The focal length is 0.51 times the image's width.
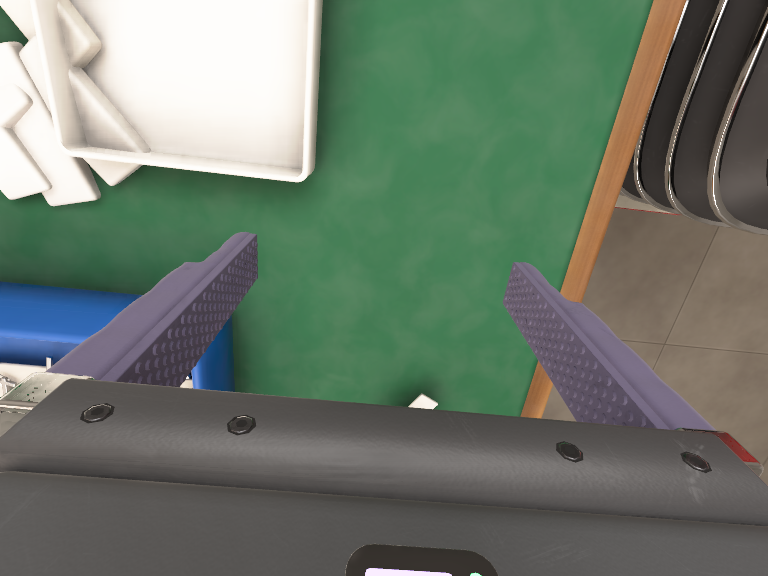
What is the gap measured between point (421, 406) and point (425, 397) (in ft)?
0.045

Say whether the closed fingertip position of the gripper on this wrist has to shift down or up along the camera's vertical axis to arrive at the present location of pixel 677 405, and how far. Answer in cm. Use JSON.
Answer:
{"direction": "down", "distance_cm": 4.1}

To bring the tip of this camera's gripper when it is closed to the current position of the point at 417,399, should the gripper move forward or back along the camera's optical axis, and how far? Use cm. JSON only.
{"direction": "forward", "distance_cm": 25.3}

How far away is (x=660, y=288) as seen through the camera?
4.101ft

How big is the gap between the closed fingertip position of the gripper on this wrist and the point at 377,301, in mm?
226

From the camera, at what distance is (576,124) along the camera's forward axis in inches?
14.34

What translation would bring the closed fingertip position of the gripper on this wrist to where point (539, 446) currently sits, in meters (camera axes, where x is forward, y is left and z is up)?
(-0.135, -0.028, -0.038)

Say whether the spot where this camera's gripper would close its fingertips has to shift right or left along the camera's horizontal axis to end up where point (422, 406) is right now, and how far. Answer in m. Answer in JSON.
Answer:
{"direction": "right", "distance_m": 0.044}

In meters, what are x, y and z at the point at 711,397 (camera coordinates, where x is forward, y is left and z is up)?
(1.424, -1.155, -0.386)

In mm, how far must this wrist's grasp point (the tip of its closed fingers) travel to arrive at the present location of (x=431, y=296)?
229

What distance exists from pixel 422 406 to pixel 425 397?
14 mm

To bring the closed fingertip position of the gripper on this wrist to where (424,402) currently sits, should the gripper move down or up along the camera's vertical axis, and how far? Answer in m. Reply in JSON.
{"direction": "down", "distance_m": 0.141}

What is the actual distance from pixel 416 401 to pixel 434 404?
2.2cm

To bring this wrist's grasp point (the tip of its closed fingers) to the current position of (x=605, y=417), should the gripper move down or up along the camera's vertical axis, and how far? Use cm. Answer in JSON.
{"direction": "down", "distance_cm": 4.8}

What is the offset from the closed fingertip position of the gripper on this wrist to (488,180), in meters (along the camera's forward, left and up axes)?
(0.175, -0.099, 0.092)

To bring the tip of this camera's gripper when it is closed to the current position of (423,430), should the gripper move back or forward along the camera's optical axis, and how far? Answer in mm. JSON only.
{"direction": "back", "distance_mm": 134}

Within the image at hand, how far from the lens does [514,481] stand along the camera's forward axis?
6.6 cm

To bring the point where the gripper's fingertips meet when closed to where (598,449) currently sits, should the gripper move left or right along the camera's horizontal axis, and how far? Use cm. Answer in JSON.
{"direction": "right", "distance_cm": 3.9}

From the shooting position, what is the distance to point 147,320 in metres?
0.115

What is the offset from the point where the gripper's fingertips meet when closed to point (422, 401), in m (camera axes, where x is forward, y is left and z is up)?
(0.255, -0.044, -0.140)
